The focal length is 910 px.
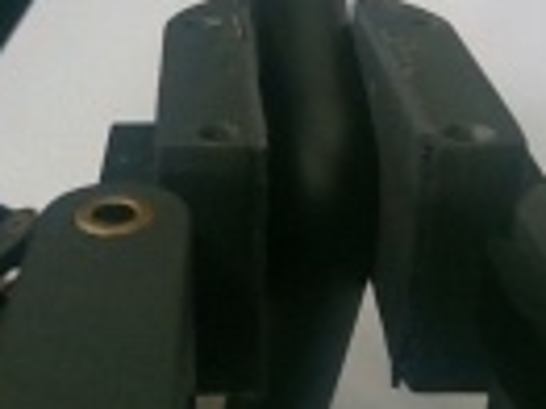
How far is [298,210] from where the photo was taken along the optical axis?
0.091 metres

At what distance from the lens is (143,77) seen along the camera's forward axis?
39.9 cm

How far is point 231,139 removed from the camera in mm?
80

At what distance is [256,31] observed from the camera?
0.112 m

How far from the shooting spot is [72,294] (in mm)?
66

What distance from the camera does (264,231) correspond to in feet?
0.301

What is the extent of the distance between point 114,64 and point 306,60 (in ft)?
1.098

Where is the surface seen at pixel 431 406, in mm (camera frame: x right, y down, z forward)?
(40, 51, 243)

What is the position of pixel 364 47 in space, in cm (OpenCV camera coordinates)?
(1.0, -1.8, 10.0)

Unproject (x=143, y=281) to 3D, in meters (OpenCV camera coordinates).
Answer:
(-0.010, 0.006, 0.068)

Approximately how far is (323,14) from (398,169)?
0.033m

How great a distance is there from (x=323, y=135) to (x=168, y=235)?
2.7 cm

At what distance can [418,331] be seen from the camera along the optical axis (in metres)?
0.086

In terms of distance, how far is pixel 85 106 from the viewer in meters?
0.423

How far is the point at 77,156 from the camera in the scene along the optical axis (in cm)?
40.7
